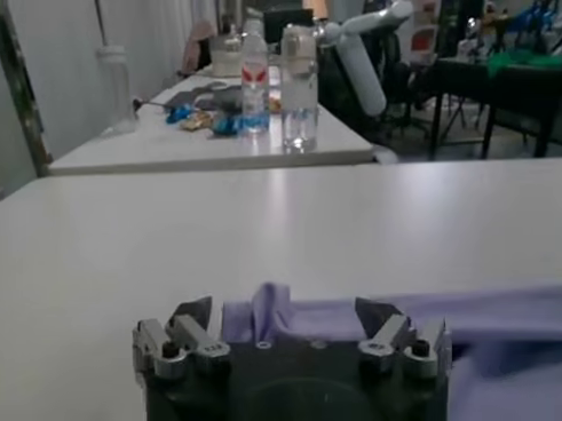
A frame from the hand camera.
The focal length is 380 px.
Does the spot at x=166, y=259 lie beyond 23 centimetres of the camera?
Yes
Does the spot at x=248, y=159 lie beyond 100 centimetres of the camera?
No
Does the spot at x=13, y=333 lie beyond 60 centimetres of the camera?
No
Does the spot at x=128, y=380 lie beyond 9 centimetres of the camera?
Yes
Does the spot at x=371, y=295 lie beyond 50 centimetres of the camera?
No
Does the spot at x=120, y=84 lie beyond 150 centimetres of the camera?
No
